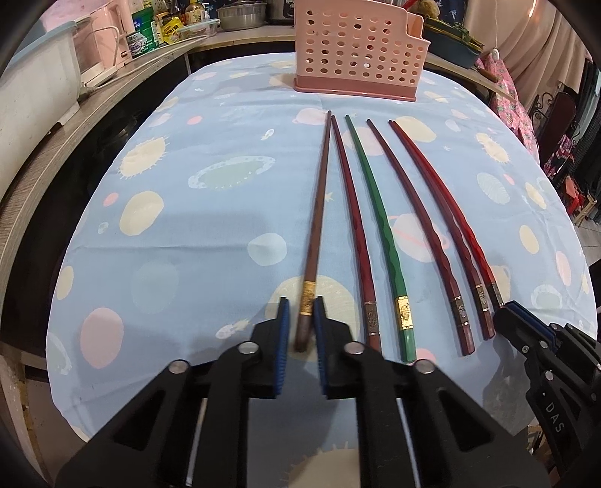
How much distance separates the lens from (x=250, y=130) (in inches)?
8.38

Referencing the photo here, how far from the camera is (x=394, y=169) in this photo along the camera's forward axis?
0.606ft

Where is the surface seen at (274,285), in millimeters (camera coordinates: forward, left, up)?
(134, 16, -25)

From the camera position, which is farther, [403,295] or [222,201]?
[222,201]

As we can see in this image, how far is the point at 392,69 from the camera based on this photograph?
9.18 inches

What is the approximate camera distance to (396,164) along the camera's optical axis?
0.185 metres

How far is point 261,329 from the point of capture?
9.4 centimetres

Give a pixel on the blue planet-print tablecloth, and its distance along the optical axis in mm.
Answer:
[210, 262], 140 mm

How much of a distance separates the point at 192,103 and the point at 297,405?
364 millimetres

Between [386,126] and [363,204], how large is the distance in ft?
0.415

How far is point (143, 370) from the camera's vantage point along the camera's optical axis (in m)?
0.100

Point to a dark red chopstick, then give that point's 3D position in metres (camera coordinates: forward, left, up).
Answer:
(357,225), at (0.153, -0.038, 0.012)

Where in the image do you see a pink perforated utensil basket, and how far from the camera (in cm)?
(360, 49), 20.8 cm

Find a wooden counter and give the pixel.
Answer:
(94, 112)

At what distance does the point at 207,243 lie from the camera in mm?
147

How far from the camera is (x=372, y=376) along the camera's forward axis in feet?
0.204

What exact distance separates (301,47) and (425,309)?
0.310 meters

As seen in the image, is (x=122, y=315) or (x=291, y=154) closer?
(x=122, y=315)

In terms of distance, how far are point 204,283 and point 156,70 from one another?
428 millimetres

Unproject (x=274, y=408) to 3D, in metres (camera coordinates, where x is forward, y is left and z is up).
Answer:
(0.097, 0.014, -0.086)

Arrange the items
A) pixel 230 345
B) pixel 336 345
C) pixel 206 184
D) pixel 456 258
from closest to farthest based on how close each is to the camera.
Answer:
pixel 336 345 → pixel 230 345 → pixel 456 258 → pixel 206 184
